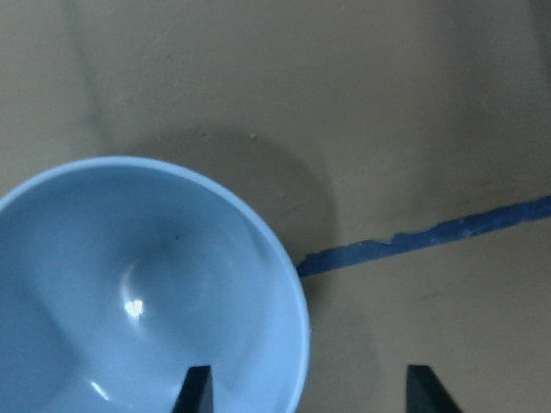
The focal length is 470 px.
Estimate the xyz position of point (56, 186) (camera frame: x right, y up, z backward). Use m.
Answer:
(-0.080, 0.007, -0.172)

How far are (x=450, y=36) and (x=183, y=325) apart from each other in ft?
0.600

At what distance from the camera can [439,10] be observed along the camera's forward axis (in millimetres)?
215

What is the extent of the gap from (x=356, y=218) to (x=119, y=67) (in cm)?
13.0

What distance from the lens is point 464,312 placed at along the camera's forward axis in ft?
0.754

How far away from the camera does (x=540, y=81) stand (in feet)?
0.715

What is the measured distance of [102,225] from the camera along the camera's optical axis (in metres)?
0.204

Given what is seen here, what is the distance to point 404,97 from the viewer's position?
0.718ft

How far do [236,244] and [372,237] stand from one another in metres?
0.065

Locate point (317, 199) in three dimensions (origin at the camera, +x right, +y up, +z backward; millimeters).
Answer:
(20, 3, -224)

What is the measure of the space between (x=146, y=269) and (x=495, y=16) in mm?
199

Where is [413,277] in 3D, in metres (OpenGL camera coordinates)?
(0.067, -0.034, -0.228)

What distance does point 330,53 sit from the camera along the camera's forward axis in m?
0.217

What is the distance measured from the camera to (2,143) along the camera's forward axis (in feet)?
0.728

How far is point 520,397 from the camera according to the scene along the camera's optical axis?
9.23 inches

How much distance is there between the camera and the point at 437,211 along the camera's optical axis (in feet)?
0.736

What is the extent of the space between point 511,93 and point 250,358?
0.171 metres

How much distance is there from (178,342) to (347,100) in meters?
0.139
